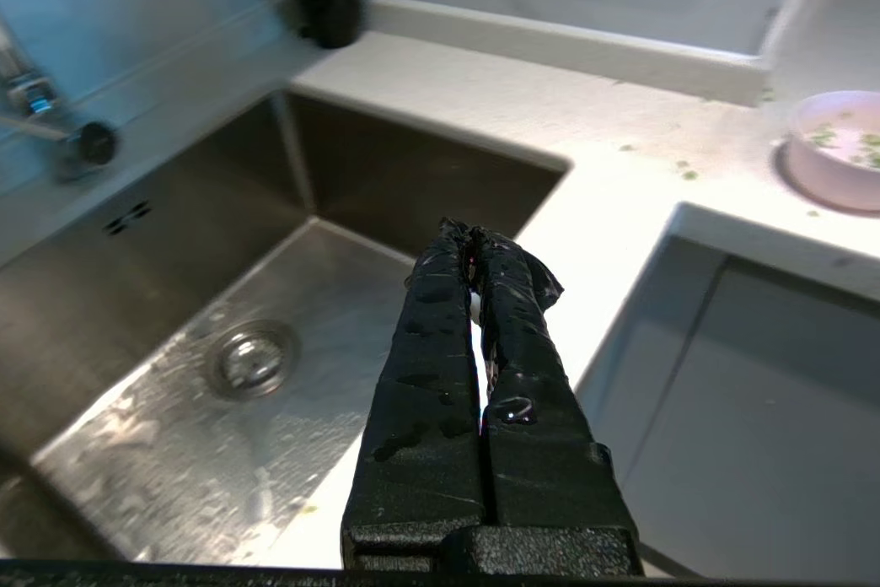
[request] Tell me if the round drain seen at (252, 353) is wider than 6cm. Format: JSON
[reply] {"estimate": true}
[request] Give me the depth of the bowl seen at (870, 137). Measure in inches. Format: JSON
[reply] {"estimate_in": 18.7}
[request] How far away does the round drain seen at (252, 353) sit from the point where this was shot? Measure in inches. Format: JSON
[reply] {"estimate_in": 26.7}
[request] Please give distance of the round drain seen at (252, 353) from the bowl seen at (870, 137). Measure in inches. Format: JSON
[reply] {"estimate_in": 26.2}
